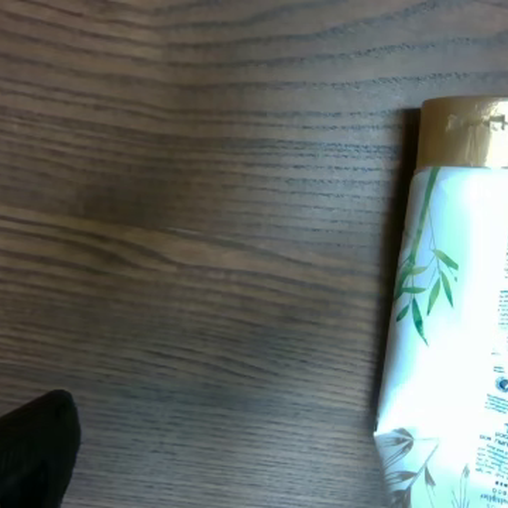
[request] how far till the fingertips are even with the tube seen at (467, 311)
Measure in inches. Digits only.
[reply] 3.1
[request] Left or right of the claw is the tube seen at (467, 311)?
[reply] right
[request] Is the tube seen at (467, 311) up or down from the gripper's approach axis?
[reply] down
